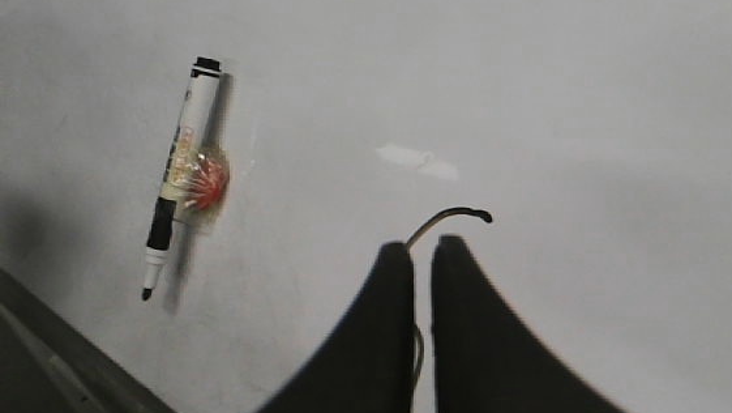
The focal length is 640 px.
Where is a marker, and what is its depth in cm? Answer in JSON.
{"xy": [204, 81], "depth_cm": 36.2}
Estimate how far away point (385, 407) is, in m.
0.07
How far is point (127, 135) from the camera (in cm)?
43.9
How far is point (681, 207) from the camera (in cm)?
22.8
